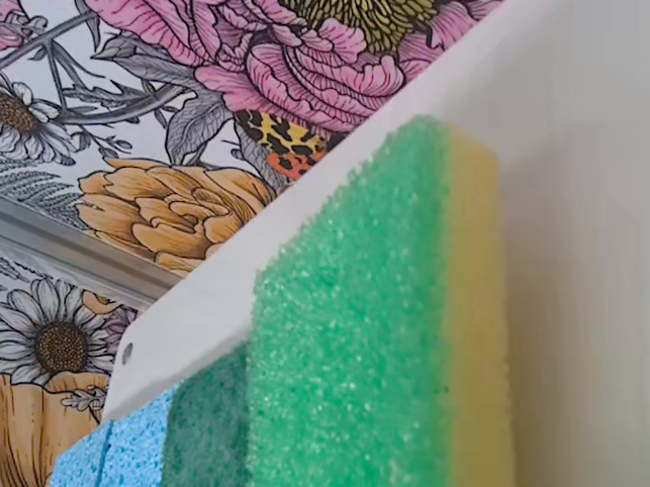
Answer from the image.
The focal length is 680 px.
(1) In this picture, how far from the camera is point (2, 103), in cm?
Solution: 61.9cm
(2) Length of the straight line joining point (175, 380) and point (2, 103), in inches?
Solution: 15.8in
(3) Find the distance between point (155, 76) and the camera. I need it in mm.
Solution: 550mm
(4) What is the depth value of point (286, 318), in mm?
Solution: 162mm
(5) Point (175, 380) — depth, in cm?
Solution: 29.6cm
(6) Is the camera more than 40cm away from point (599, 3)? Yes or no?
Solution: no
